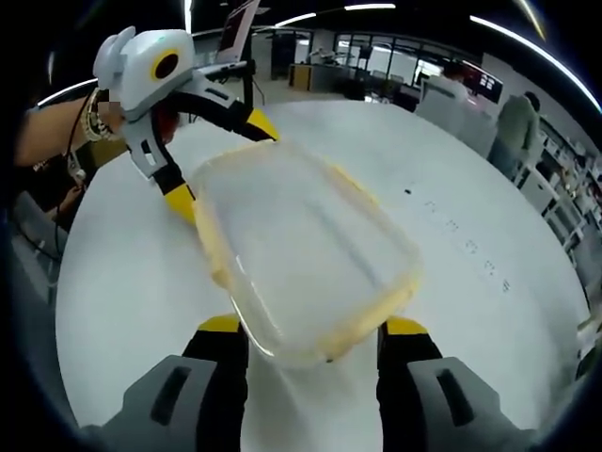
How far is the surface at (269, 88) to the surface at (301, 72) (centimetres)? Approx. 94.0 centimetres
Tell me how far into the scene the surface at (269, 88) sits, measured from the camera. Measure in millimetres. Approx. 4168 millimetres
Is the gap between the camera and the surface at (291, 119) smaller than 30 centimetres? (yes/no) No
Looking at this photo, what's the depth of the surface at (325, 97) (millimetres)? Approx. 3791 millimetres
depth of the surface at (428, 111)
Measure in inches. Approx. 32.2 inches
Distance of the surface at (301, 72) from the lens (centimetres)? Approx. 384.7 centimetres
